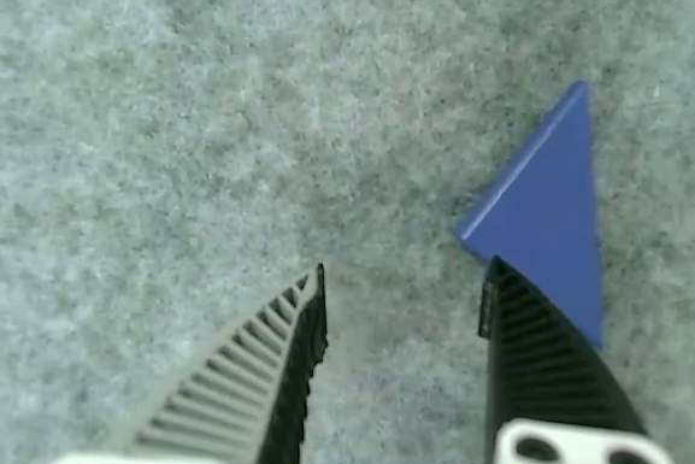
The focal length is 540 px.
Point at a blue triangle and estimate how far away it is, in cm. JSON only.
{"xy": [534, 219], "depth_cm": 13.4}
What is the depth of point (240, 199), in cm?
13.3
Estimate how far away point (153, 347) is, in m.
0.14
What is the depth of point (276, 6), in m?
0.13
